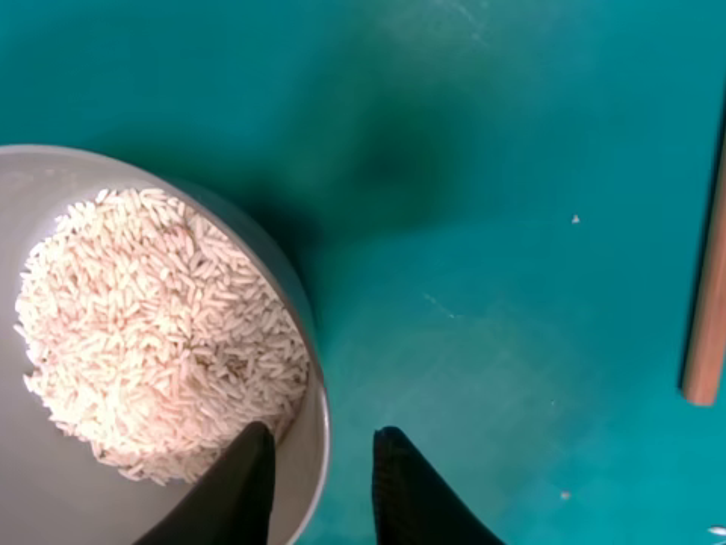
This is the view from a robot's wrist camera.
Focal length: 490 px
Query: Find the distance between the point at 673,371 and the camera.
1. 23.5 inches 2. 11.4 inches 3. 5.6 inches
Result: 3
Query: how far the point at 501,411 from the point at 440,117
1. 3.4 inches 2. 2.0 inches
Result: 1
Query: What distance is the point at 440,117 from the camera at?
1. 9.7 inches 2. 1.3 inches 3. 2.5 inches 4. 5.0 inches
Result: 4
